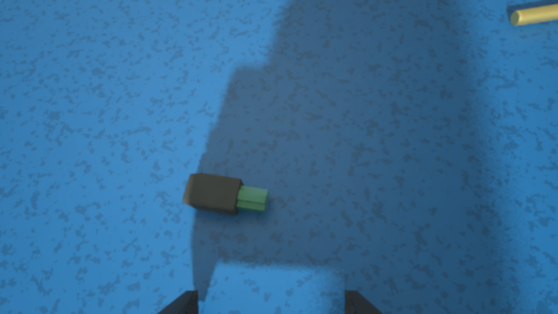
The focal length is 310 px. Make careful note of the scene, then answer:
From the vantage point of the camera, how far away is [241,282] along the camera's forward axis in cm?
15.8

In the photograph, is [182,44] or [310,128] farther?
[182,44]

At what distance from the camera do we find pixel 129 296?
15.8 centimetres

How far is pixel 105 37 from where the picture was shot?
0.760 ft

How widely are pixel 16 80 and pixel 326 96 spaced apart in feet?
0.704

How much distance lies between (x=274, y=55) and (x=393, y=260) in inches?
5.85

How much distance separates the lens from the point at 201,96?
206mm

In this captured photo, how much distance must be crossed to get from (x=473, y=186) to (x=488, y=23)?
4.94 inches

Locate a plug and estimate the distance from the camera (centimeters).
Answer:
[223, 194], 16.4 centimeters

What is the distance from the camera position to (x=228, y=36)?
226 mm

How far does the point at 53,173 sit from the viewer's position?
18.8cm

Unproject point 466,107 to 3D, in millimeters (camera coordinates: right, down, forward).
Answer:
(115, -30, 193)

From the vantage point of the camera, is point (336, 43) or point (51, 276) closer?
point (51, 276)

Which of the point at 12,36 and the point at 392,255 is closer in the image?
the point at 392,255

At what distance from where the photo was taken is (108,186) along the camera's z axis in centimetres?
18.3

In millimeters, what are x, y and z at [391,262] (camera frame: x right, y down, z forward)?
(57, 53, 159)

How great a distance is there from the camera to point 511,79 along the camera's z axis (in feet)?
0.654

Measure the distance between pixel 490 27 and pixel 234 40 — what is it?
178 millimetres
